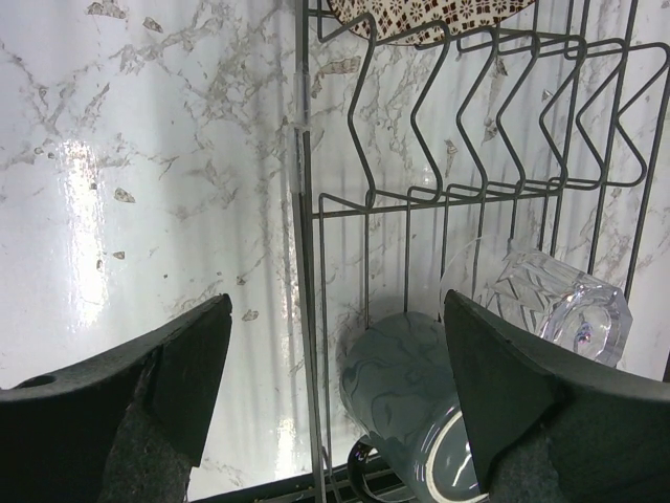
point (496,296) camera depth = 25.2 centimeters
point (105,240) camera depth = 22.6 centimeters
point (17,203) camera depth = 20.7 centimeters
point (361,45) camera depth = 25.1 centimeters
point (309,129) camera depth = 25.2 centimeters
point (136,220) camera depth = 22.9 centimeters
